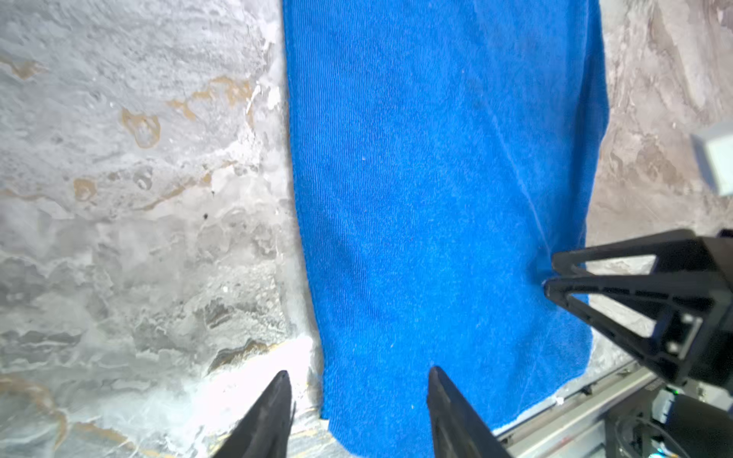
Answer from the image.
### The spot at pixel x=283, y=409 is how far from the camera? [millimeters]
I'd say 83 mm.

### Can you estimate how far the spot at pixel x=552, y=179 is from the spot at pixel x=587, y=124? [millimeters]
Approximately 67 mm.

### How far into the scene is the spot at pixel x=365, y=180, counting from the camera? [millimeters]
It's 154 mm away.

